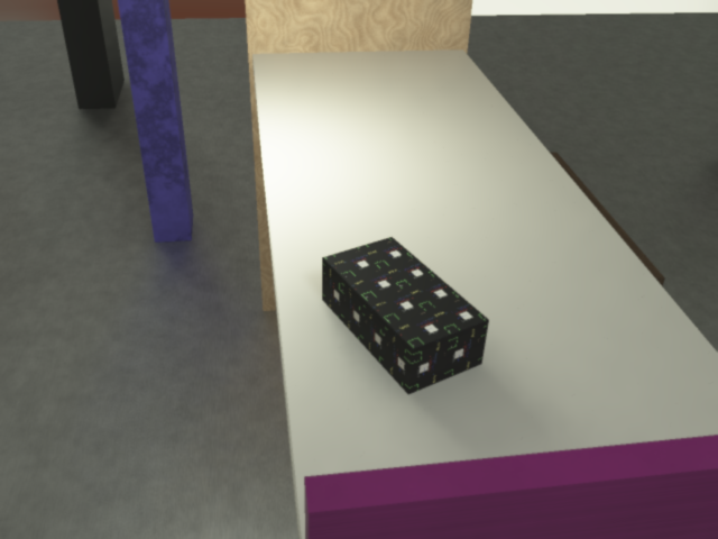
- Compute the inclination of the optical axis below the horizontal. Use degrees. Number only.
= 34
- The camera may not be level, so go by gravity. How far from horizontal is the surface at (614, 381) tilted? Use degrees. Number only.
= 0
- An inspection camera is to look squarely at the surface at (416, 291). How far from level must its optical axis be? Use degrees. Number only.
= 90
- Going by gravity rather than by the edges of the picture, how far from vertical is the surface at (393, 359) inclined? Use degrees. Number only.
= 0
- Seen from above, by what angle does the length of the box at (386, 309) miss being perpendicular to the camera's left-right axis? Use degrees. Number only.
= 32
